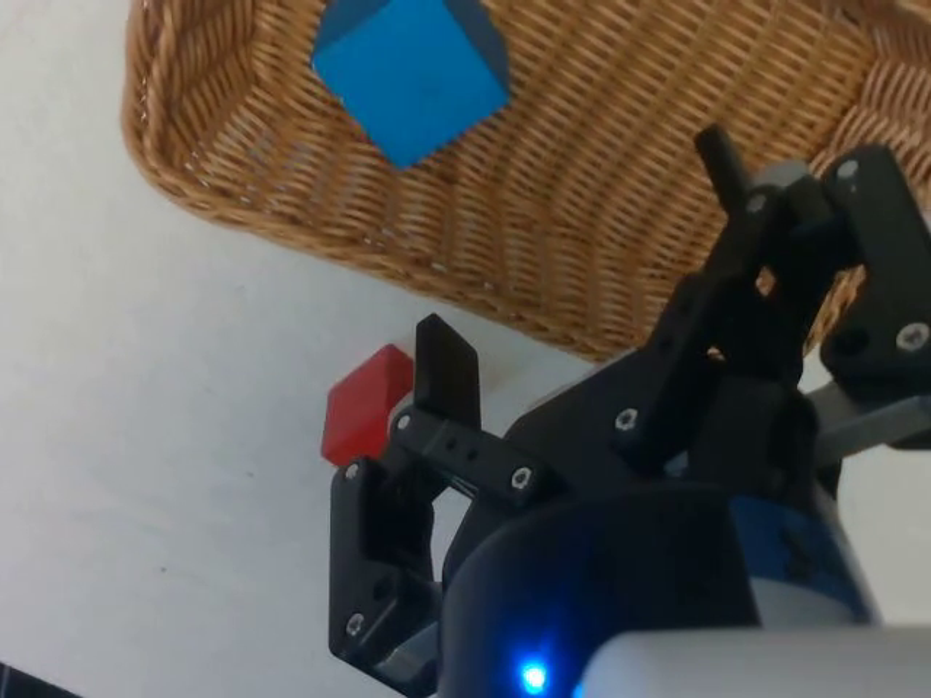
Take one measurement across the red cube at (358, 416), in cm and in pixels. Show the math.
Actual size ≈ 6.8 cm
Edges: (336, 464), (392, 344)
Apparent size = √((392 − 336)² + (464 − 344)²) = 132 px
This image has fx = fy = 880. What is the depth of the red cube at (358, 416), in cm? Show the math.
Depth = focal length × actual size / apparent size = 880 × 6.8 / 132 = 45.3 cm
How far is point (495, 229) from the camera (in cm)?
38.5
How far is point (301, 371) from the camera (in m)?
0.475
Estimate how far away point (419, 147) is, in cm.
31.7
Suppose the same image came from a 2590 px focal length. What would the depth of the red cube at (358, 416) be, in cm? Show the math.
Depth = focal length × actual size / apparent size = 2590 × 6.8 / 132 = 133.4 cm
